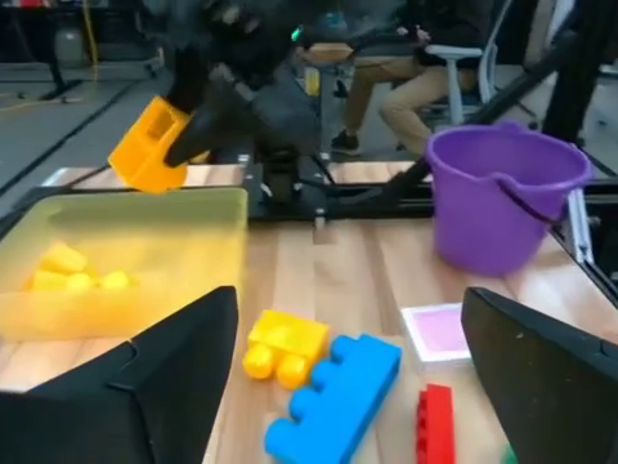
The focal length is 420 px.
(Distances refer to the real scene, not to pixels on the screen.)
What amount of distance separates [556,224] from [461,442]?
14.15 inches

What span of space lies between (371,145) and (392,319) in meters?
2.38

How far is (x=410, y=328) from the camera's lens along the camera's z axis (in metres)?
0.39

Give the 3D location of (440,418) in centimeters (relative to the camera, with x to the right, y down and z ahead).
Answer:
(9.6, 13.5, 29.7)

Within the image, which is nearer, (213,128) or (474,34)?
(213,128)

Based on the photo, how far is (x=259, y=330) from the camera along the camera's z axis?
0.38m

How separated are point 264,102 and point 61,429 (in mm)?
275

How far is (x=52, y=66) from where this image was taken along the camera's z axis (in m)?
4.08

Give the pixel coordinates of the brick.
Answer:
(153, 142)

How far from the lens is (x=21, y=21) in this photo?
413.6cm

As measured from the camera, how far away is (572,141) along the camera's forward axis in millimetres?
514

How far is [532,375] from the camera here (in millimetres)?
77

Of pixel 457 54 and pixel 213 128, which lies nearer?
pixel 213 128

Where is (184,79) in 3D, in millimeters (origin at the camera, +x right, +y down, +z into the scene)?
(-96, -118, 325)

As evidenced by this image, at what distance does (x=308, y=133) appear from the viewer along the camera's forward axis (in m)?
0.30

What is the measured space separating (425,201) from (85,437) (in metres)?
0.58

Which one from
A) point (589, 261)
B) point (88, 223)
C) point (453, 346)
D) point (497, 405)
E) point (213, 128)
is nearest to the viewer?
point (497, 405)

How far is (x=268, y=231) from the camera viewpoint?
570 mm
